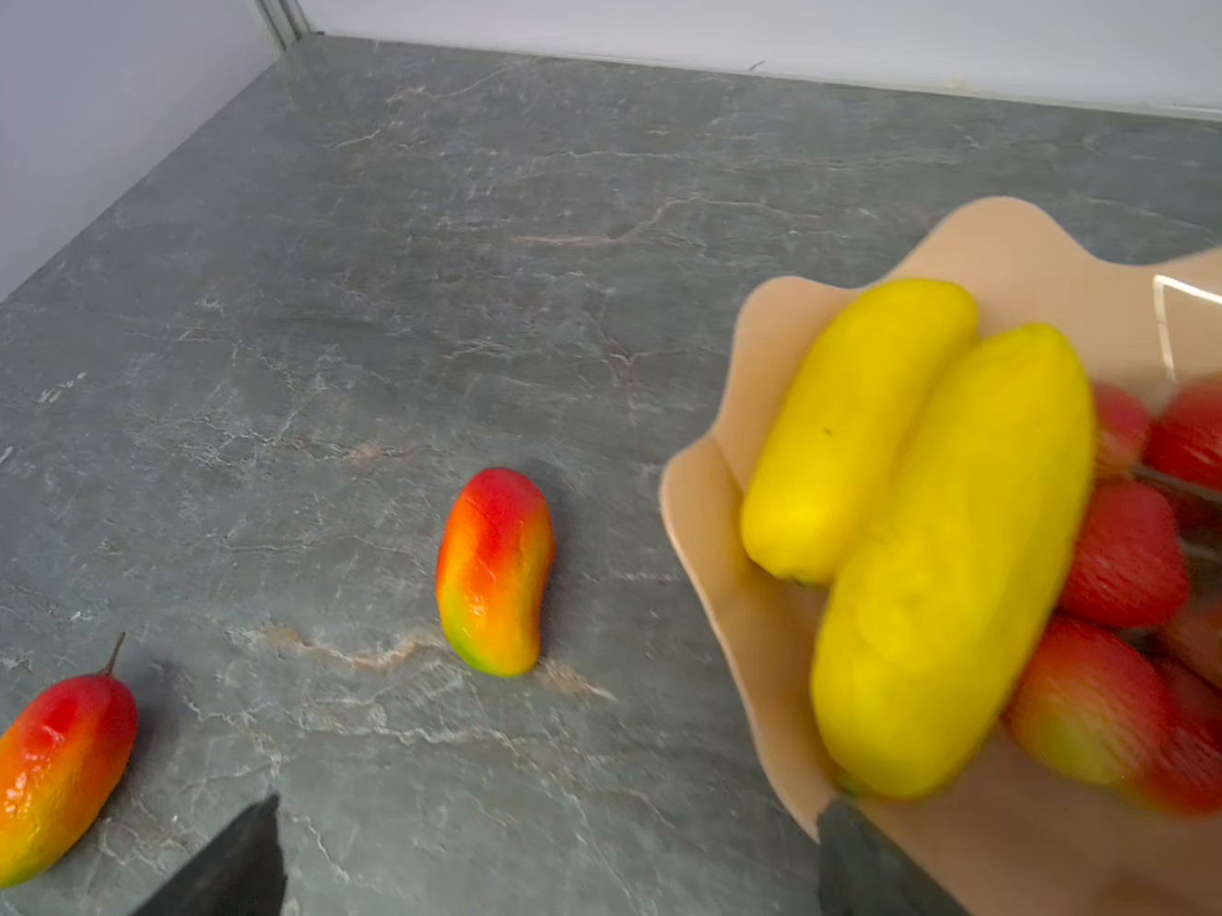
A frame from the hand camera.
Operator: Measured horizontally, which is nearer the left border of the photo: the smooth yellow fruit at [953, 577] or the mango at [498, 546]?
Robot: the mango
Operator: Pulled directly away from the camera, would the smooth yellow fruit at [953, 577] lead the way ahead of the mango?
Robot: no
Operator: Sweeping your eyes right to left across the picture, which one do you see second, the mango or the smooth yellow fruit at [953, 577]?
Robot: the mango
Operator: Which direction should the mango be pushed, away from the camera or toward the camera, so it ends up the same distance from the lens as the smooth yellow fruit at [953, 577]?
Robot: toward the camera
